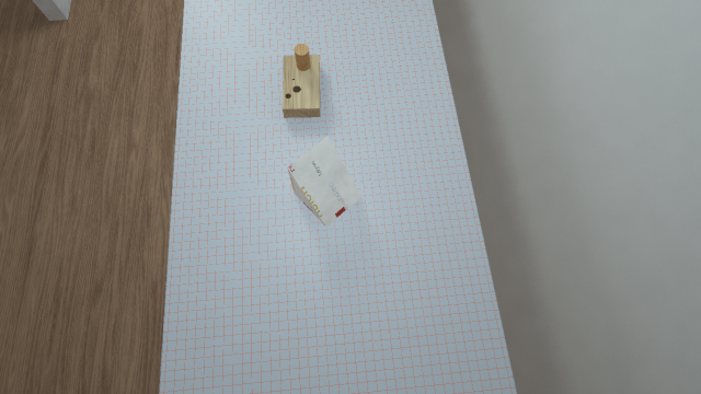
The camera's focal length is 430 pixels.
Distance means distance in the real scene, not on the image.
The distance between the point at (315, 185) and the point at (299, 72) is 28 cm.
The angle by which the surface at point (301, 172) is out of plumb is 40°.
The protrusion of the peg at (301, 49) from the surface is 5 cm.
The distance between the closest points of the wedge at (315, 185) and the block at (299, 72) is 11 cm.
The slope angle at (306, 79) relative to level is 0°.
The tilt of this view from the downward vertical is 22°.
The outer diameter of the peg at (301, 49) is 3 cm.
